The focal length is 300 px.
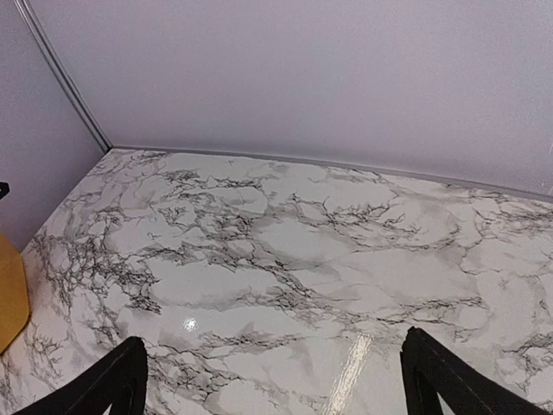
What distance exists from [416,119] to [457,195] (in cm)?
12.2

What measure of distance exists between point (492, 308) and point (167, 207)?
52.6 centimetres

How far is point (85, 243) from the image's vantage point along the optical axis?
1.738ft

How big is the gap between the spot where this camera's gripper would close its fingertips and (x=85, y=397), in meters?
0.06

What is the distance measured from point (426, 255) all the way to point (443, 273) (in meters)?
0.03

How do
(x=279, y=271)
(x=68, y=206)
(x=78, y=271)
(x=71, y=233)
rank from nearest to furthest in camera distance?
(x=279, y=271), (x=78, y=271), (x=71, y=233), (x=68, y=206)

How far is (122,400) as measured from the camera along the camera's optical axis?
7.7 centimetres

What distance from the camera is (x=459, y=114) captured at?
32.8 cm

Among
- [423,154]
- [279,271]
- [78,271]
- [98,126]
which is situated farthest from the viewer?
[98,126]

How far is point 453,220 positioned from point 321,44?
292mm

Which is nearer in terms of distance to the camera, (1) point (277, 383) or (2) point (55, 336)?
(1) point (277, 383)

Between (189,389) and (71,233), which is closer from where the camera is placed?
(189,389)

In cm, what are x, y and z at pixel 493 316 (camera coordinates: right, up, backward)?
(24.5, -12.1, -24.6)

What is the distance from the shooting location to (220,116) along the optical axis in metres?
0.55

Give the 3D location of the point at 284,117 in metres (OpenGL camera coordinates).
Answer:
(0.025, 0.146, -0.481)

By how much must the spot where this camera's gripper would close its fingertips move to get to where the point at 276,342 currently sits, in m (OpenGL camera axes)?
(0.007, -0.101, -0.214)

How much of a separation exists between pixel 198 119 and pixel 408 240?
455 mm

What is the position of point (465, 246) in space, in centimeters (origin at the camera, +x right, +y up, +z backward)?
(24.3, -5.2, -31.3)

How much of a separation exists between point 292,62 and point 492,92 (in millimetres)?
279

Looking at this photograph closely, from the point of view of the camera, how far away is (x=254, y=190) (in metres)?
0.49

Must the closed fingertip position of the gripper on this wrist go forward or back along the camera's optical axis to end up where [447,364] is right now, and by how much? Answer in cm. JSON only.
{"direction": "back", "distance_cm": 2.6}

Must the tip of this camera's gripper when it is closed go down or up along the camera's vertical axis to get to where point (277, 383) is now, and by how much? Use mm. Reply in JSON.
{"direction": "down", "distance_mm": 135}

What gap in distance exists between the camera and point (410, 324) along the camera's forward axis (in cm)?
27.6

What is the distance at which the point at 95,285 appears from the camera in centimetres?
44.0

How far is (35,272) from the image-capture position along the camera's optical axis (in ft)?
1.69

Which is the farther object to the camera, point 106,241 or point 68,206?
point 68,206

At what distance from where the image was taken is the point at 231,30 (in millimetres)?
395
